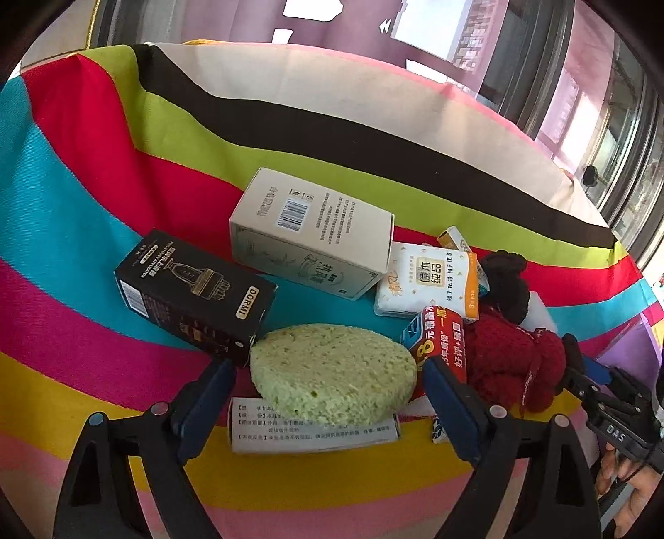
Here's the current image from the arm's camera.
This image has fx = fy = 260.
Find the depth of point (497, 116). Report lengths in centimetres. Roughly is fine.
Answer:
17 cm.
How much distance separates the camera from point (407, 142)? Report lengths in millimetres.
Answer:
195 mm.
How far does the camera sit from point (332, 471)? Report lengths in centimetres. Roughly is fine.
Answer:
10 cm.
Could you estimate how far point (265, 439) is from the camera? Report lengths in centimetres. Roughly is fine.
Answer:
8 cm.
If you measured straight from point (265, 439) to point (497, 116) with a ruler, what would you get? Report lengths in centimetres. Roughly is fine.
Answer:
31 cm.
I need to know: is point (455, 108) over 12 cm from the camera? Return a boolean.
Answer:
True
